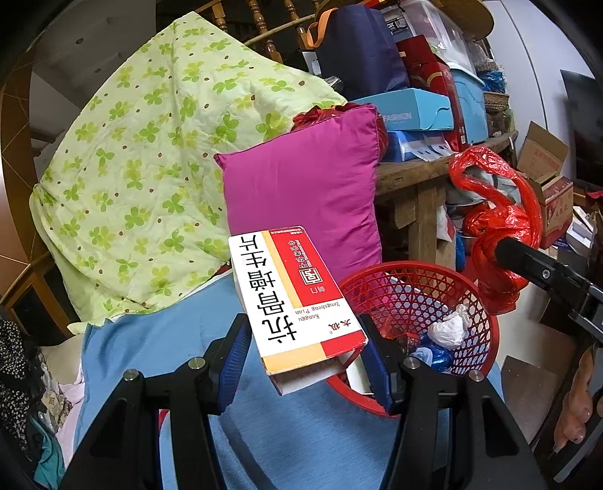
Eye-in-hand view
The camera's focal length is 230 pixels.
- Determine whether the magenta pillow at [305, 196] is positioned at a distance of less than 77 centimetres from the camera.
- yep
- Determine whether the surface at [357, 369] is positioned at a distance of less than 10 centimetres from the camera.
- nope
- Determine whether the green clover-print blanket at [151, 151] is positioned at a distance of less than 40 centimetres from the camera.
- nope
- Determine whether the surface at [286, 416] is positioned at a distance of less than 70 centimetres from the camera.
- yep
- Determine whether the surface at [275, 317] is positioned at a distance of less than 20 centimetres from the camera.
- yep
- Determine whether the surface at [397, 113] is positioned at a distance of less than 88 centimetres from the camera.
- yep
